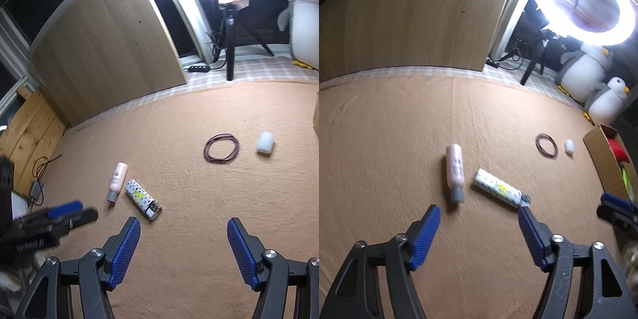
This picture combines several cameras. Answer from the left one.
Ranking the wooden panel at column 106, row 52 and the grey cap at column 112, row 196 by depth, the farther comes out as the wooden panel.
The tripod at column 229, row 38 and the patterned lighter at column 143, row 199 sit about 37 cm from each other.
From the lens, the small white cap at column 265, row 142 is about 20 cm away.
